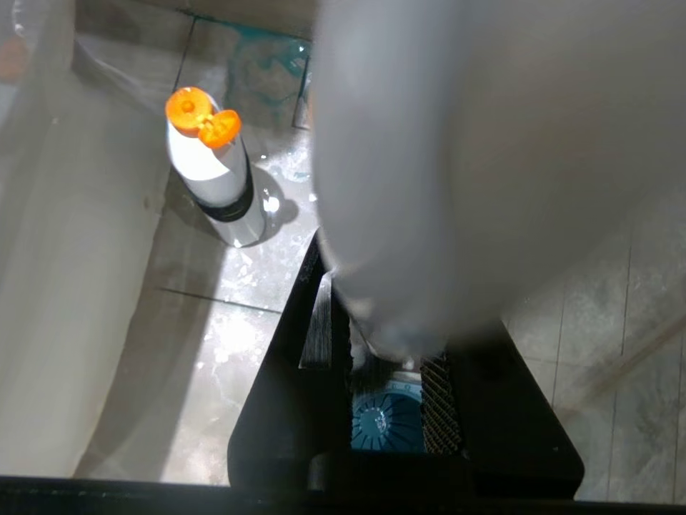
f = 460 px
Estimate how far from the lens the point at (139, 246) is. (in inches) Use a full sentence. The point at (139, 246) sits 20.4 in from the camera.
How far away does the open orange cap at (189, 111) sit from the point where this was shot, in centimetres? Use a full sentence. Along the camera's viewing axis, the open orange cap at (189, 111) is 30.6 cm out.
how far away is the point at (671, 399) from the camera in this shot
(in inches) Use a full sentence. The point at (671, 399) lies at roughly 22.2 in from the camera.
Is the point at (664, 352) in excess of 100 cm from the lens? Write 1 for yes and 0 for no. 0
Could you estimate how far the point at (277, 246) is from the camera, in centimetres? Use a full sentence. The depth of the point at (277, 246) is 56.5 cm.
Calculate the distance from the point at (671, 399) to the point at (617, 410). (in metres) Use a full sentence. The real-world distance between the point at (671, 399) and the point at (617, 410) is approximately 0.073 m.
